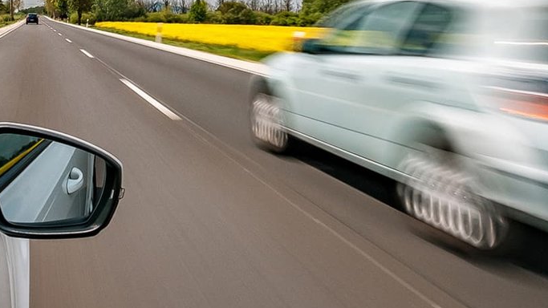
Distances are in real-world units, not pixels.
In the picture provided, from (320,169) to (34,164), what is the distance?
507 centimetres

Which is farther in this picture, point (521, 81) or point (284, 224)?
point (284, 224)

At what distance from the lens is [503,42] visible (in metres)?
4.73

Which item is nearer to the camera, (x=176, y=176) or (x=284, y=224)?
(x=284, y=224)

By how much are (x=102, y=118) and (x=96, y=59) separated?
1473 centimetres

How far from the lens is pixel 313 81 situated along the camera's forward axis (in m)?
7.16

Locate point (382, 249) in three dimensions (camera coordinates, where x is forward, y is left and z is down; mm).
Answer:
(4868, -639, 568)

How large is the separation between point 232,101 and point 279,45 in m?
22.3

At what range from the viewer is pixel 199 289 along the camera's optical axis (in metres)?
4.06

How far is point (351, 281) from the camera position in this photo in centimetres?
425

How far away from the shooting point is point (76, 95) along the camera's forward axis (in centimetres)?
1382

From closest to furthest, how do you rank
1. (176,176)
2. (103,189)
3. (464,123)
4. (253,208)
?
(103,189) < (464,123) < (253,208) < (176,176)

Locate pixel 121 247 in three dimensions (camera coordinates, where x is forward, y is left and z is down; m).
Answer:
(4.80, 0.91, 0.56)

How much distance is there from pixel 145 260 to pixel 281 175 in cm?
278

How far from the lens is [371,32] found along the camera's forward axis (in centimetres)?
632

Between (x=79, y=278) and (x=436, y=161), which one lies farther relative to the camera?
(x=436, y=161)

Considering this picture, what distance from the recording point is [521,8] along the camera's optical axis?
15.5ft

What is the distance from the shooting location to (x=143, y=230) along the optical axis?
5199 millimetres

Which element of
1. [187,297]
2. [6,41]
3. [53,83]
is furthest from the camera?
[6,41]

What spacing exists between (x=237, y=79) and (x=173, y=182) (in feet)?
37.0

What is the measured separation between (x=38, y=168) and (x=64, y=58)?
945 inches

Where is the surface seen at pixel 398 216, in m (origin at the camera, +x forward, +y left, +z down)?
(5.73, -0.86, 0.43)

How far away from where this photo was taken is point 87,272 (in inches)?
169
